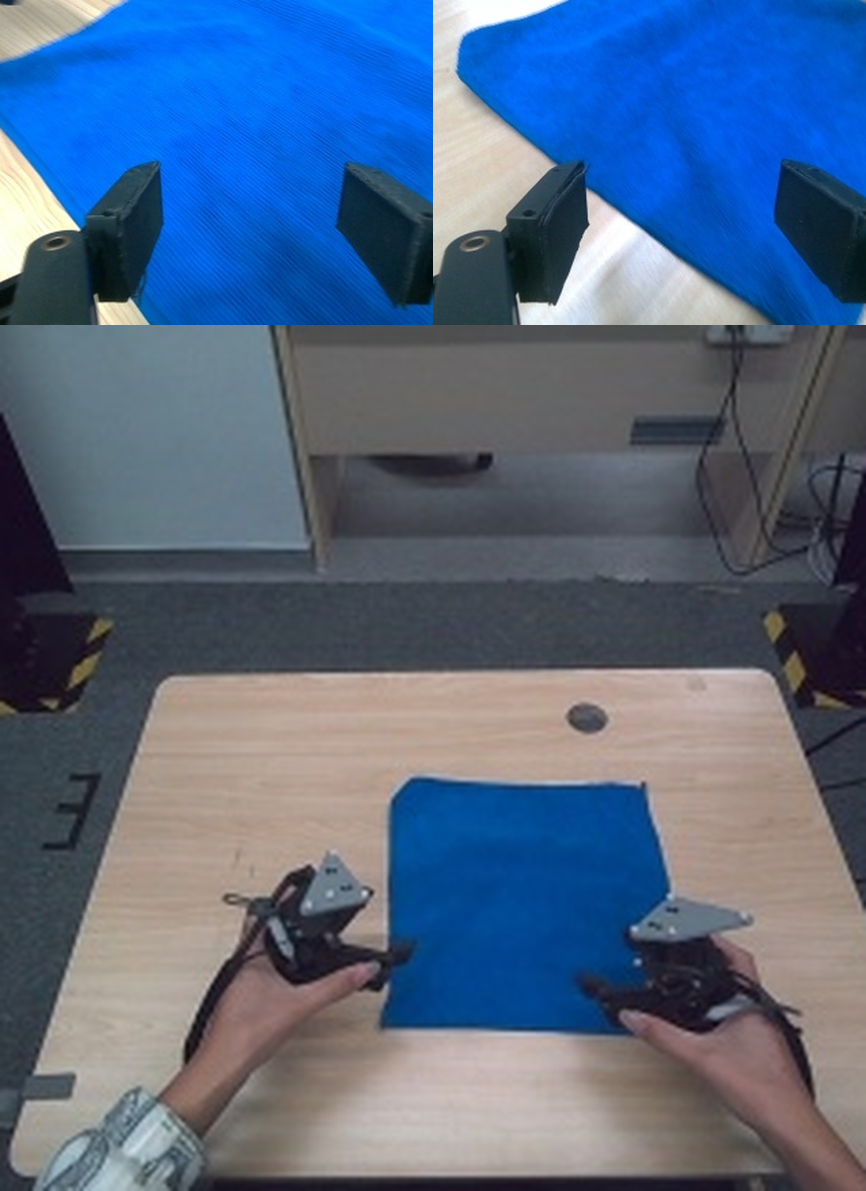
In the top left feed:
Q1. For point (31, 90) and point (38, 229), whose distance to the camera is larger?
A1. point (31, 90)

Q2. Would you say the blue weave at (264, 122) or point (348, 282) is farther from the camera?
A2. blue weave at (264, 122)

Q3. Find the distance between point (155, 98) and the camera. Give it in cm. Number only.
A3. 18.7

